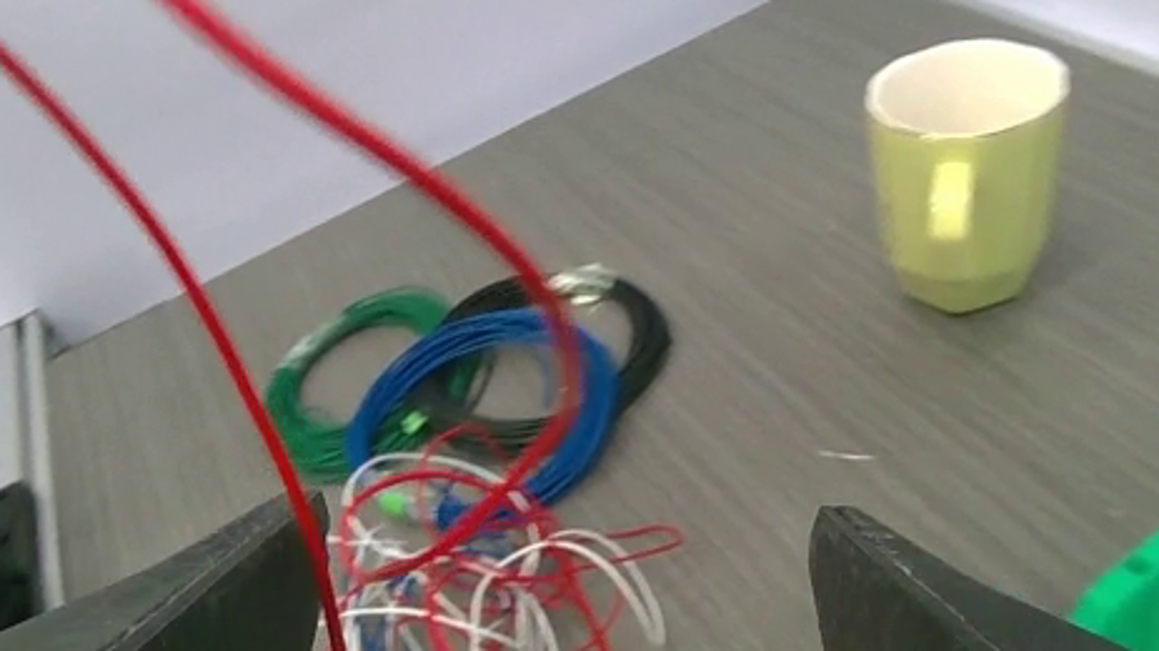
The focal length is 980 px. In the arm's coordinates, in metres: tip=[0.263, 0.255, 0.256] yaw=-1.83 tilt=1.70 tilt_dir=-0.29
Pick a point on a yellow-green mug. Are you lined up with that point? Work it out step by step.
Yellow-green mug: pixel (967, 166)
Spot straight below the gripper: below the image
Error right in the image ≈ 0.142 m
Error up in the image ≈ 0.280 m
Image right, in the arm's axes = (cos(yaw), sin(yaw)) = (cos(-1.83), sin(-1.83)) = (-0.256, -0.967)
Image up, in the arm's axes = (-sin(yaw), cos(yaw)) = (0.967, -0.256)
Move = error right * image right + error up * image up = 0.142 * (-0.256, -0.967) + 0.280 * (0.967, -0.256) = (0.234, -0.209) m
Goal = tip + move = (0.263, 0.255) + (0.234, -0.209) = (0.497, 0.046) m
Length of the move = sqrt(0.234^2 + (-0.209)^2) = 0.314 m
Lined up (within 0.02 m)? 0.314 >= 0.02, so no
